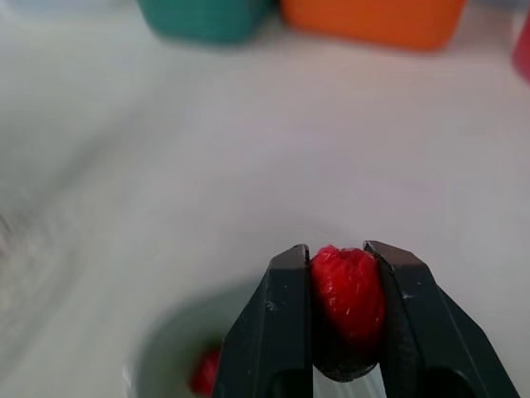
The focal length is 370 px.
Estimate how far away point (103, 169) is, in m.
0.33
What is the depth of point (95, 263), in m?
0.28
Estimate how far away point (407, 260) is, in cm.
7.8
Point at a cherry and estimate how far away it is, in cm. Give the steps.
Pixel: (346, 292)
Endpoints: (346, 249), (352, 379)
Apparent span = √((352 − 346)² + (379 − 249)²) = 130 px
Actual span ≈ 2.7 cm
Depth = focal length × actual span / apparent span = 370 × 2.7 / 130 = 7.7 cm
